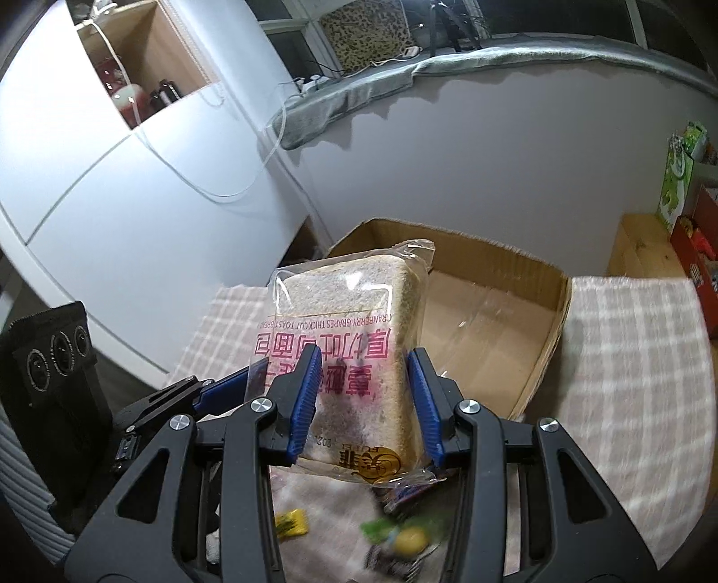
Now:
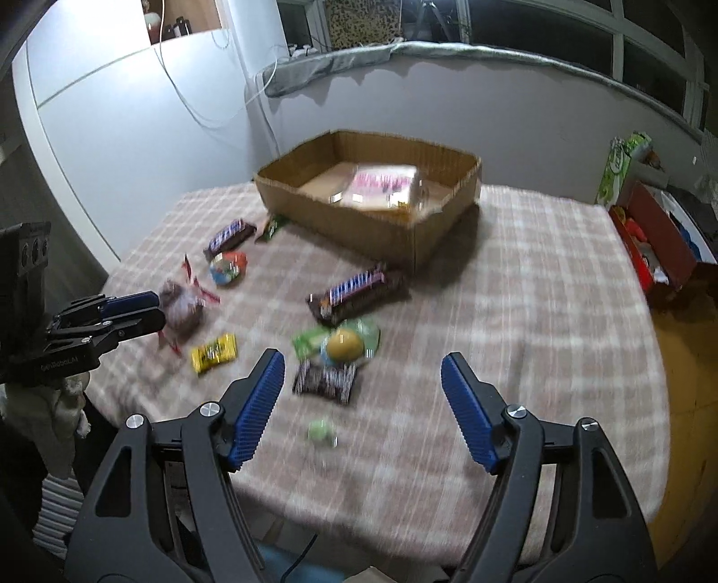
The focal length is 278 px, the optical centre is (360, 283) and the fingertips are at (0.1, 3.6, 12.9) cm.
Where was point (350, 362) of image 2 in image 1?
[416, 556]
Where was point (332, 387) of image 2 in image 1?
[400, 574]
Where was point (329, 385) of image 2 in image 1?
[398, 573]
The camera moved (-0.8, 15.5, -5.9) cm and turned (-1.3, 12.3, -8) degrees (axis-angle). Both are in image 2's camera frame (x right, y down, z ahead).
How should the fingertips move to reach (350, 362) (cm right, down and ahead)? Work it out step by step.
In image 1: (416, 556)
Lens distortion: too large to triangulate
Depth by eye ≈ 20.2 cm
Right of the camera ≈ -0.7 cm
Down from the camera ≈ 5.9 cm
Offset = (right, down, depth) − fingertips = (-0.7, 5.9, 20.2) − (0.1, 3.6, 12.9) = (-0.8, 2.3, 7.3) cm
If I closed now, would that point be between the fingertips? no
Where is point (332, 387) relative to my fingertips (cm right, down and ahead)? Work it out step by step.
In image 1: (400, 574)
Lens distortion: too large to triangulate
Depth by eye ≈ 18.8 cm
Right of the camera ≈ -2.0 cm
Down from the camera ≈ 7.4 cm
Offset = (right, down, depth) − fingertips = (-2.0, 7.4, 18.8) − (0.1, 3.6, 12.9) = (-2.1, 3.8, 5.9) cm
If I closed now, would that point be between the fingertips? no
